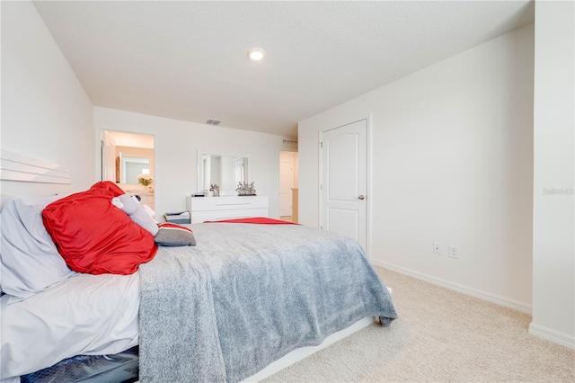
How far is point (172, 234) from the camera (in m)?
1.53
